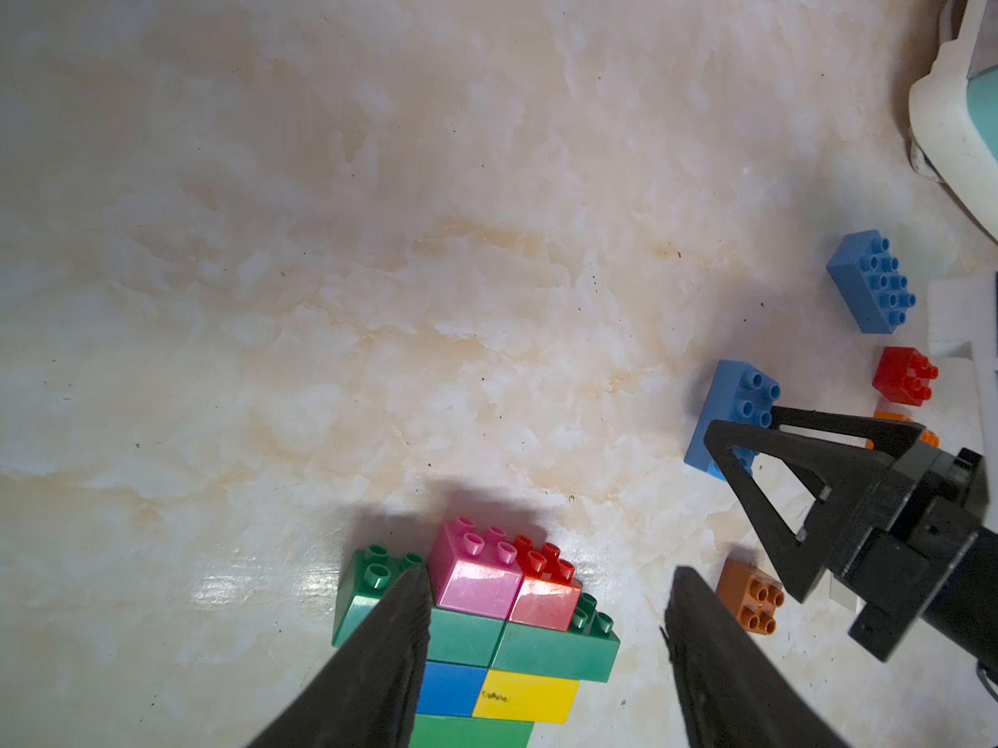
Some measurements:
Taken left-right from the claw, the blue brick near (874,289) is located 22 cm to the right.
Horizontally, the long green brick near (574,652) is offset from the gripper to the right.
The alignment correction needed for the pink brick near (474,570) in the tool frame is 3 cm to the left and 6 cm down.
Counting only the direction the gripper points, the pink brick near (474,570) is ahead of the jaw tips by 5 cm.
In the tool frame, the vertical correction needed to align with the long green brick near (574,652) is 11 cm down.
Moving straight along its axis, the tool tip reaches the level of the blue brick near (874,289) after 21 cm.
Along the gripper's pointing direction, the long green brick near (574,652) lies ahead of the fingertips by 5 cm.
